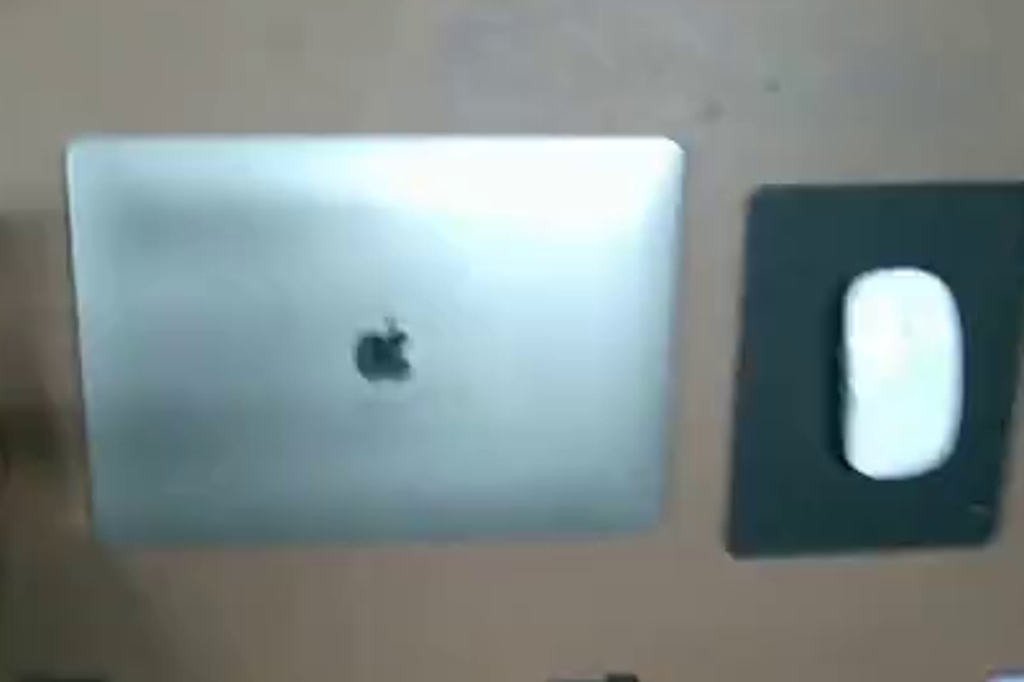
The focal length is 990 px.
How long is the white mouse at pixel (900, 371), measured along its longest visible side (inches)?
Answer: 4.4 in
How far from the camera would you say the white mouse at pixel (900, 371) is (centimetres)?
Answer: 51.5 cm
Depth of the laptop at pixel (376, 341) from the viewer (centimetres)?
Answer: 51.2 cm
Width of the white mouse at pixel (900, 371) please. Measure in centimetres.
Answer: 6.2 cm
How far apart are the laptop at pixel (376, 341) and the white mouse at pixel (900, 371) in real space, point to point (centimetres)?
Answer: 27.5 cm
